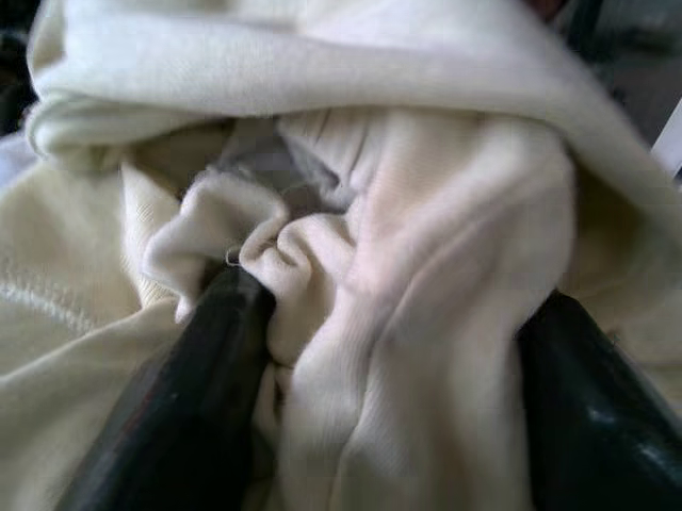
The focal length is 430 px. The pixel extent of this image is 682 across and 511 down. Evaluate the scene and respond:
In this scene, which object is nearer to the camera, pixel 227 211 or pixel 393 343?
pixel 393 343

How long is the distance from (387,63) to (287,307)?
0.140 feet

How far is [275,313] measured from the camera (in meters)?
0.076

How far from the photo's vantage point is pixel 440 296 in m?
0.063

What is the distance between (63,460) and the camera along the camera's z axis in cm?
6.8

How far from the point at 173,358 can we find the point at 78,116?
0.056 metres

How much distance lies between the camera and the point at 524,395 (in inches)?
2.63

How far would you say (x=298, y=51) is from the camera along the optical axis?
67 mm

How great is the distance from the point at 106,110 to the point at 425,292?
7.1 centimetres

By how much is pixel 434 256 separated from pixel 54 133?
8.1 cm

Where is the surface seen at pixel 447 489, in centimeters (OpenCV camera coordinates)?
(1.6, 3.6, 6.5)

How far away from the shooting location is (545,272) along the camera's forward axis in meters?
0.067

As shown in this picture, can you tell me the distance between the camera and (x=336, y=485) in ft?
0.208

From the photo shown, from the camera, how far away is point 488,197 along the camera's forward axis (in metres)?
0.061

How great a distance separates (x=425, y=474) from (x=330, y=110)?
60 millimetres

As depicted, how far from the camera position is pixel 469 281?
2.54 inches

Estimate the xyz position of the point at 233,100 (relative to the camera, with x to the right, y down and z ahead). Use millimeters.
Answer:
(-18, -24, 71)

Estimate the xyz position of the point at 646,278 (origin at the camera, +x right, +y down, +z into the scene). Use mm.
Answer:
(60, 6, 84)

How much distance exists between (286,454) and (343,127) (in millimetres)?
54

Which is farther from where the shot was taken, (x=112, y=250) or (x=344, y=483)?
(x=112, y=250)
